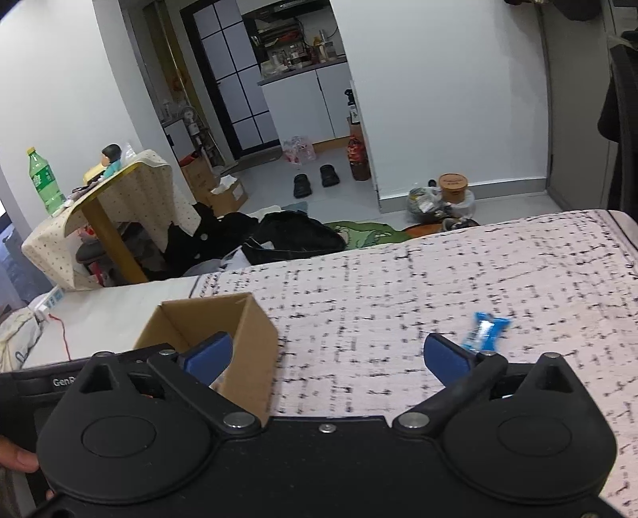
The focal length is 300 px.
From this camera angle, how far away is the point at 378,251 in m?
0.481

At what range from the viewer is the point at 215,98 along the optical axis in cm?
268.0

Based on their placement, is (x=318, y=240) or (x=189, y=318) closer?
(x=189, y=318)

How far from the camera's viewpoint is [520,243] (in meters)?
0.380

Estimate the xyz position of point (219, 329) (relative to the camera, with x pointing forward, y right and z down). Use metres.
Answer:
(0.383, -0.148, 0.092)

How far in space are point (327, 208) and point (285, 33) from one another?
6.472 feet

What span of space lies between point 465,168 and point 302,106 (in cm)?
157.6

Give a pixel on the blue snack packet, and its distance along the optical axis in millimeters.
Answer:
[485, 329], 280 millimeters

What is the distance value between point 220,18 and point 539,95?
2908 millimetres

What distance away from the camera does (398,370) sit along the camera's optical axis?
12.32 inches

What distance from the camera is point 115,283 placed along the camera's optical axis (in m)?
1.194

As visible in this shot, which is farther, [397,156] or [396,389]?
[397,156]

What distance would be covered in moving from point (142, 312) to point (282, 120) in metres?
2.260

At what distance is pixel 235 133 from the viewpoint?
9.707 feet

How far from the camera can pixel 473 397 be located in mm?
65

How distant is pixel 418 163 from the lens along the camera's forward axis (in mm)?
1297

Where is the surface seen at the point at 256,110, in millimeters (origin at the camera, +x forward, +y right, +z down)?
(2774, -736, -1594)

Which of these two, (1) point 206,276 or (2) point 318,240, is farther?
(2) point 318,240
